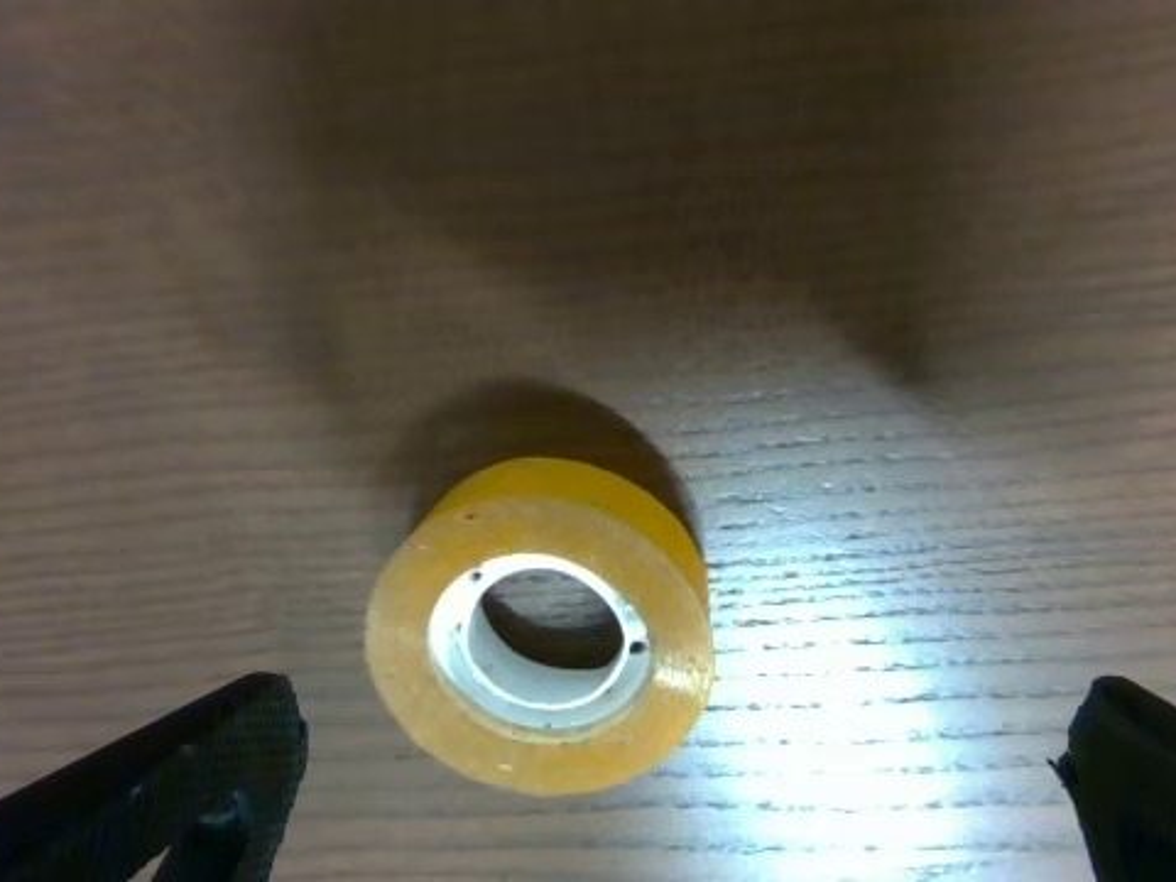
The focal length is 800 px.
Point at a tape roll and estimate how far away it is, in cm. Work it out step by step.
Location: (547, 731)
Opposite edges: (419, 525), (680, 739)
Span in the image = √((680 - 419)² + (739 - 525)²) = 338 px
Actual span ≈ 5.4 cm
Distance = focal length × actual span / span in the image = 800 × 5.4 / 338 = 12.8 cm
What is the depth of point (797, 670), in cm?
14.8
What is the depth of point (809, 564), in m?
0.142
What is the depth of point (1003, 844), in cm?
15.9
